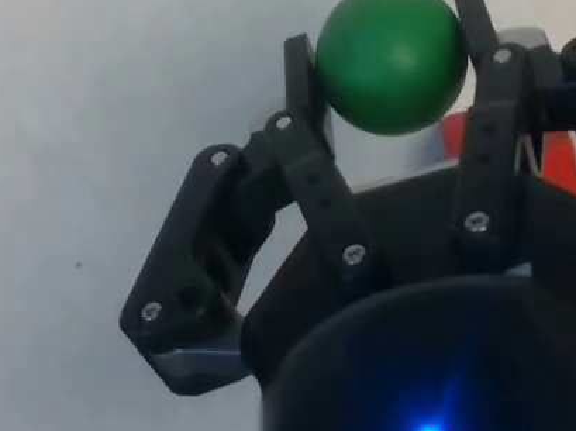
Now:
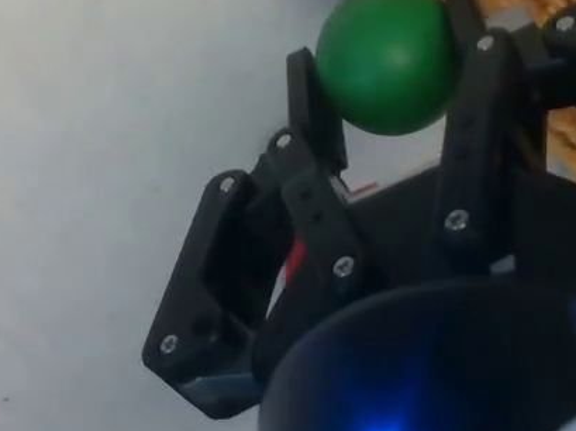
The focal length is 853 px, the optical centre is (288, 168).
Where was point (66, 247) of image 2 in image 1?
[195, 106]
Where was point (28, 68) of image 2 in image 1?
out of view
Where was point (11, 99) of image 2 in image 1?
out of view
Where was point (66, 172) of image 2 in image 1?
[220, 22]
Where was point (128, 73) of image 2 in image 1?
out of view
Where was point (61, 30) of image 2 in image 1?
out of view
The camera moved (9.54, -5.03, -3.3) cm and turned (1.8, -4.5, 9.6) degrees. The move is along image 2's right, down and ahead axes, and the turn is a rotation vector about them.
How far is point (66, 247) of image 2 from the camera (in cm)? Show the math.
In image 1: (195, 106)
Lens distortion: small
Corrected for the turn = (195, 106) rotated by (-1.8, 4.5, -9.6) degrees = (255, 144)
Disparity in x = 255 - 66 = 189 px
Pixels from centre = 255 - 288 = -33 px
Depth = (focal length * move right - pixels from centre * move ahead) / disparity = (853 * 9.54 - (-33) * (-3.3)) / 189 = (8137.62 - 108.9) / 189 = 8028.72 / 189 = 42.5 cm
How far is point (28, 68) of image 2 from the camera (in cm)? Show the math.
In image 1: out of view, so can't triangulate
Depth by eye ≈ 38.1 cm
